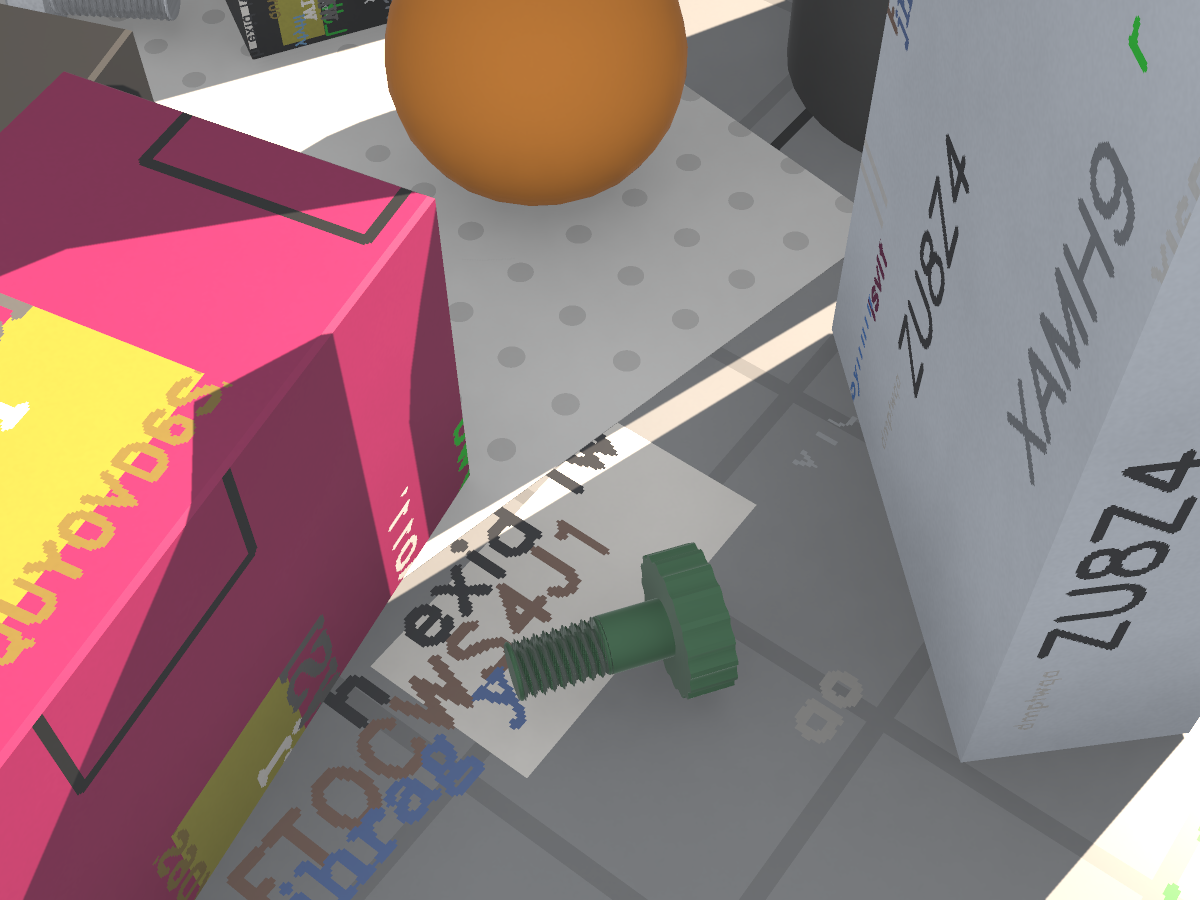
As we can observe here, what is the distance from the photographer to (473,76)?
281 mm

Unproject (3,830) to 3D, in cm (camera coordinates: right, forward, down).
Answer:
(-6.8, 17.6, 4.3)

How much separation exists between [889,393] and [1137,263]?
10.3cm

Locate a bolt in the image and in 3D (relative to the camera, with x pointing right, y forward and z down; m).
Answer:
(641, 634), at (0.006, 0.242, 0.029)

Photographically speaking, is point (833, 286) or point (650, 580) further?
point (833, 286)

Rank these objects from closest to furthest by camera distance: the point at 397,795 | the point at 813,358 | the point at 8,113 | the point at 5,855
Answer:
the point at 5,855 < the point at 397,795 < the point at 8,113 < the point at 813,358

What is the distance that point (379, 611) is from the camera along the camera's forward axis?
26.1cm

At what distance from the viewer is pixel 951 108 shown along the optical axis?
21.4cm

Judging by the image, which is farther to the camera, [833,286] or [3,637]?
[833,286]

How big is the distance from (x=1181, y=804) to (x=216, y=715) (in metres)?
0.15

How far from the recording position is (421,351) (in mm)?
239

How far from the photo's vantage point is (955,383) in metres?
0.23

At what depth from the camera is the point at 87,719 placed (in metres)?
0.18

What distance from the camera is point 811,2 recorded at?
320 mm

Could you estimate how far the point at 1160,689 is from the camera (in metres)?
0.23

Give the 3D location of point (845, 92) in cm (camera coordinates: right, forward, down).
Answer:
(5.1, 32.3, -7.5)

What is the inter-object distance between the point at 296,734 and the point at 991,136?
0.457ft

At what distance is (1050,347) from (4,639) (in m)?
0.13
